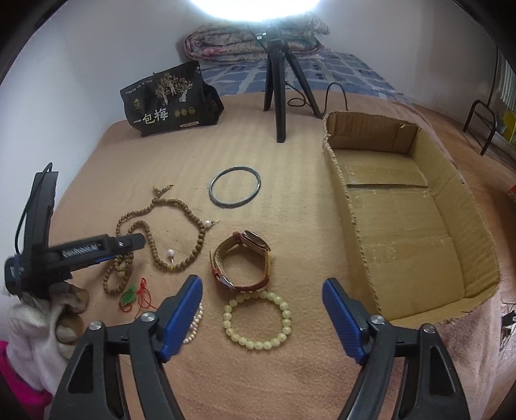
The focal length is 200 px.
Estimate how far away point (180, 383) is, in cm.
13.5
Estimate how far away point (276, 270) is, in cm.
18.9
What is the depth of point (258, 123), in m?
0.348
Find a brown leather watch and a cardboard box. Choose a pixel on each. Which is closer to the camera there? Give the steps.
Brown leather watch: at (248, 238), depth ≈ 19.1 cm
Cardboard box: at (420, 247), depth ≈ 16.8 cm
Comparison: 16.8 < 19.1
Closer to the camera: cardboard box
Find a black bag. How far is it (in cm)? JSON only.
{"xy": [174, 98], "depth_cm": 32.5}
